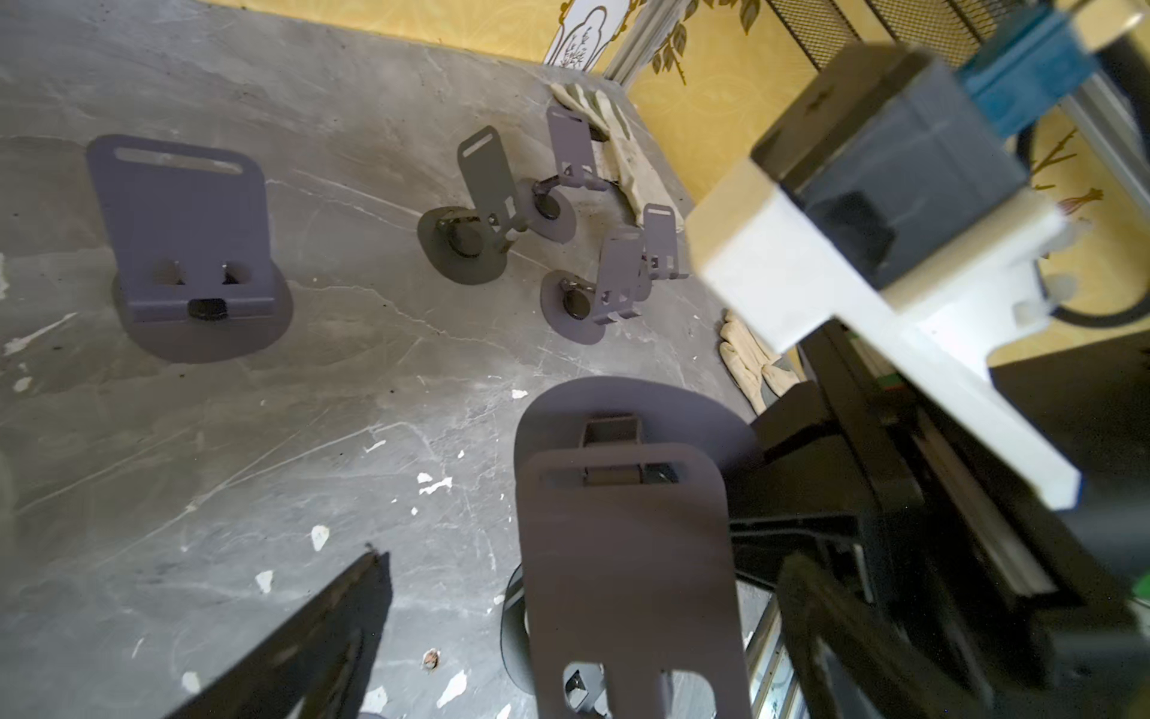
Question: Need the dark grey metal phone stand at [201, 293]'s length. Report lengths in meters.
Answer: Approximately 0.122 meters.

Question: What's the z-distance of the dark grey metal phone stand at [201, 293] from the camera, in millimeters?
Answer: Approximately 215 millimeters.

